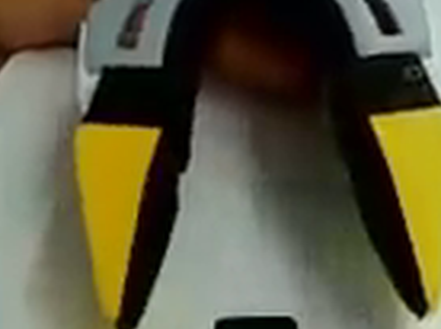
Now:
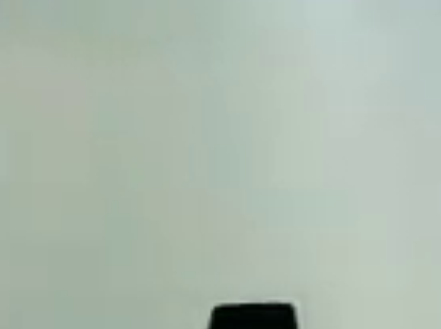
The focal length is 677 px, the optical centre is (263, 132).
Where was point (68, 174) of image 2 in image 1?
out of view
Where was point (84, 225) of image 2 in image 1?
out of view
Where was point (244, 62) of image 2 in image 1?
out of view
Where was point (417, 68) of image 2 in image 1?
out of view
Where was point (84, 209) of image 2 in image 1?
out of view
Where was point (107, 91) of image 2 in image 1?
out of view
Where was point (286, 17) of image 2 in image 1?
out of view
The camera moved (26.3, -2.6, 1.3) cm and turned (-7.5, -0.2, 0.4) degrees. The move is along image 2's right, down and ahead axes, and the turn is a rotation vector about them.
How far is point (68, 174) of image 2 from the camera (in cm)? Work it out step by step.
Same point in image 1: out of view, so can't triangulate
Estimated depth ≈ 20.8 cm
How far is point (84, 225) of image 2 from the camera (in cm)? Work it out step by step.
Same point in image 1: out of view, so can't triangulate
Estimated depth ≈ 18.8 cm
